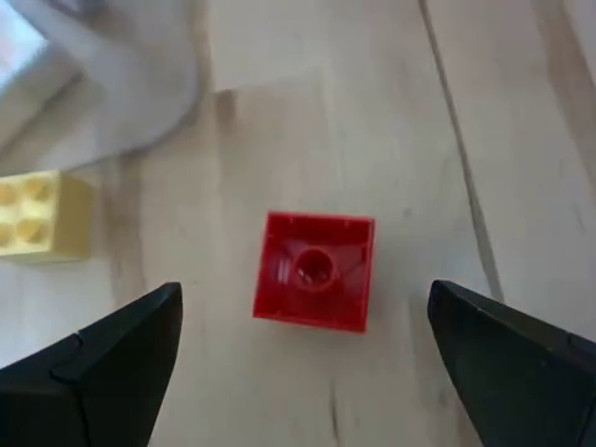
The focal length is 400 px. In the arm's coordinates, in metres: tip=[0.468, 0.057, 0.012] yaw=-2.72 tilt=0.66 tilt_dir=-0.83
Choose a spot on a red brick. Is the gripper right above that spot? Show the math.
Red brick: at (314, 270)
Going straight down, the gripper lands at: (312, 299)
Gap right in the picture ≈ 0.001 m
Gap up in the picture ≈ 0.008 m
Picture right, in the arm's axes = (cos(yaw), sin(yaw)) = (cos(-2.72), sin(-2.72)) = (-0.912, -0.409)
Picture up, in the arm's axes = (-sin(yaw), cos(yaw)) = (0.409, -0.912)
Move = gap right × picture right + gap up × picture up = 0.001 × (-0.912, -0.409) + 0.008 × (0.409, -0.912) = (0.002, -0.008) m
New position = tip + move = (0.468, 0.057) + (0.002, -0.008) = (0.470, 0.049) m
Distance to move = √(0.002² + (-0.008)²) = 0.008 m
Lined up (within 0.02 m)? 0.008 < 0.02, so yes
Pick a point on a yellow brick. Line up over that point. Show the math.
Yellow brick: at (37, 216)
Going straight down, the gripper lands at: (312, 299)
Gap right in the picture ≈ -0.099 m
Gap up in the picture ≈ 0.033 m
Picture right, in the arm's axes = (cos(yaw), sin(yaw)) = (cos(-2.72), sin(-2.72)) = (-0.912, -0.409)
Picture up, in the arm's axes = (-sin(yaw), cos(yaw)) = (0.409, -0.912)
Move = gap right × picture right + gap up × picture up = -0.099 × (-0.912, -0.409) + 0.033 × (0.409, -0.912) = (0.104, 0.010) m
New position = tip + move = (0.468, 0.057) + (0.104, 0.010) = (0.572, 0.067) m
Distance to move = √(0.104² + 0.010²) = 0.104 m
Lined up before the move (within 0.02 m)? 0.104 ≥ 0.02, so no
